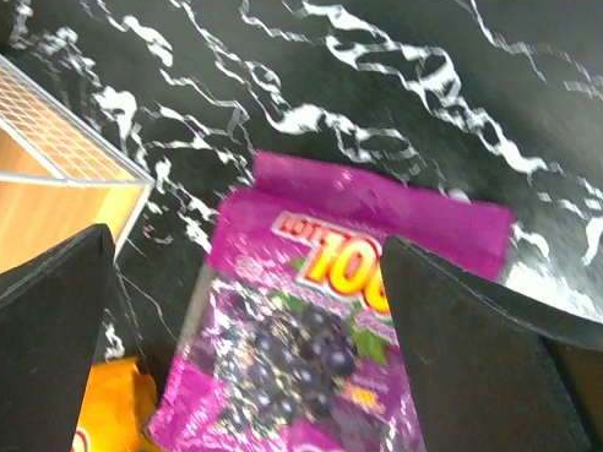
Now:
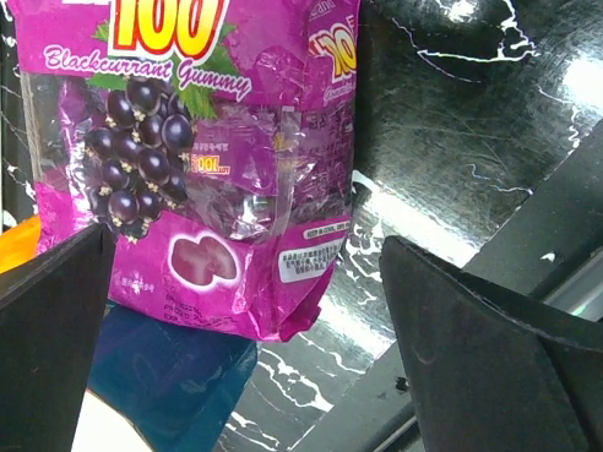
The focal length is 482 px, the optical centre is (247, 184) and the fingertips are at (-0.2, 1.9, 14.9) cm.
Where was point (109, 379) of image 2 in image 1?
out of view
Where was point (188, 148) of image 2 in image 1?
[344, 376]
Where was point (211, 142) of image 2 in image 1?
[371, 380]
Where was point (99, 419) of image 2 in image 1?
out of view
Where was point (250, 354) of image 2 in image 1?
out of view
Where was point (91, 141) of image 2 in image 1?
[249, 339]
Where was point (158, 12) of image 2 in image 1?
[353, 266]
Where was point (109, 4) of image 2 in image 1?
[313, 246]
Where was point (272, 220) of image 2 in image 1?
out of view
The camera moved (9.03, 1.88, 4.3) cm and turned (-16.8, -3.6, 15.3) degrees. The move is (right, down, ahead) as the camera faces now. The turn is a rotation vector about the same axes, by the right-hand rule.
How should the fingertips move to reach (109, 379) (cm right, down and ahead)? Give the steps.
Same point in image 1: out of view, so can't triangulate
Depth by eye ≈ 17.9 cm
Right of the camera = (x - centre x) × depth / focal length = (109 - 247) × 17.9 / 482 = -5.1 cm
Down from the camera = (y - centre y) × depth / focal length = (379 - 184) × 17.9 / 482 = 7.2 cm
From the fingertips = (right, down, depth) - fingertips = (-5.1, 7.2, 17.9) - (-0.2, 1.9, 14.9) = (-4.9, 5.3, 3.0) cm
If I closed now, would that point be between the fingertips? no
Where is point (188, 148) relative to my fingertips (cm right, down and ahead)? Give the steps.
Same point in image 1: (344, 376)
Lens distortion: small
Corrected for the turn = (344, 376) rotated by (16.8, 3.6, -15.3) degrees = (396, 195)
Shift in x = 396 - 188 = 208 px
Pixels from centre = 396 - 247 = 149 px
Depth = (focal length × move right - pixels from centre × move ahead) / shift = (482 × 9.03 - 149 × 4.3) / 208 = (4352.46 - 640.7) / 208 = 3711.76 / 208 = 17.8 cm
Right of the camera = (x - centre x) × depth / focal length = (188 - 247) × 17.8 / 482 = -2.2 cm
Down from the camera = (y - centre y) × depth / focal length = (148 - 184) × 17.8 / 482 = -1.3 cm
From the fingertips = (right, down, depth) - fingertips = (-2.2, -1.3, 17.8) - (-0.2, 1.9, 14.9) = (-2.0, -3.2, 2.9) cm
If I closed now, would that point be between the fingertips? no
